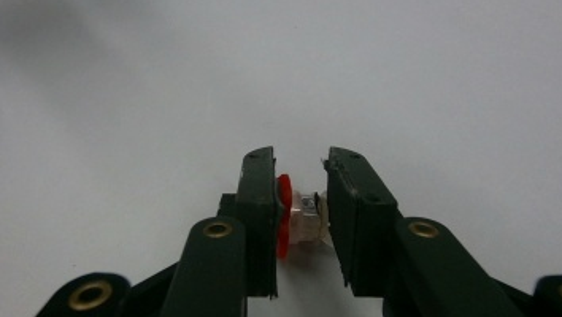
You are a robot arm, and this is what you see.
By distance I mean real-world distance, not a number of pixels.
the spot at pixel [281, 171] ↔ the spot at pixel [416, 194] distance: 48 millimetres
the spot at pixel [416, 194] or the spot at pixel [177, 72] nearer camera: the spot at pixel [416, 194]
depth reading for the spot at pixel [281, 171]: 128 millimetres
